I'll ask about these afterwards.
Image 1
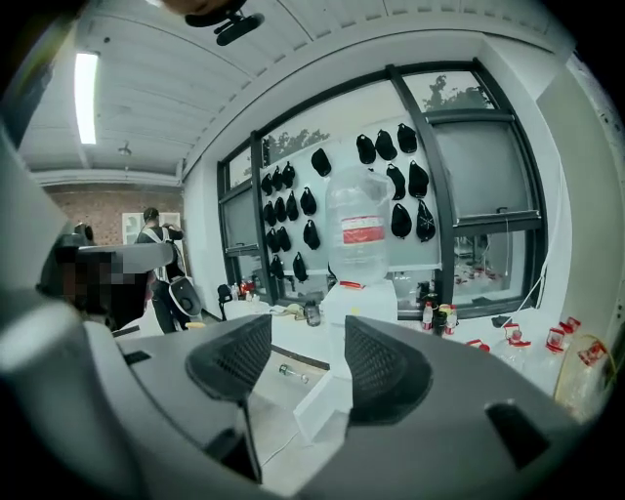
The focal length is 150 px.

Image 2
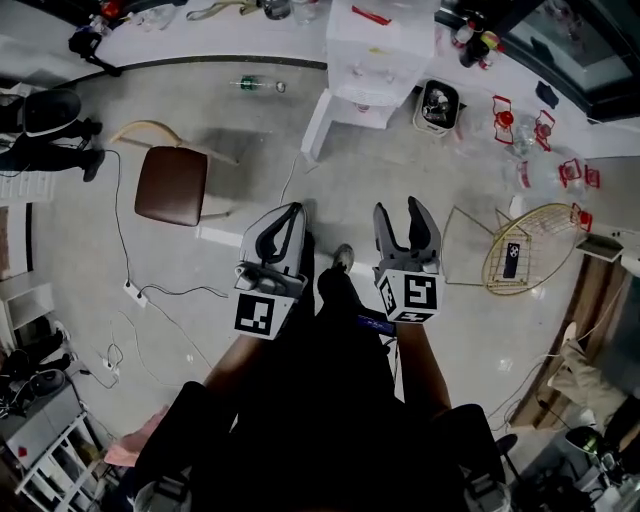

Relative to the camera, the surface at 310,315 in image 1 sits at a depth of 1137mm.
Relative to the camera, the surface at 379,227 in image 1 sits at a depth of 550mm.
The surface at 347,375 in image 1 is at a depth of 577mm.
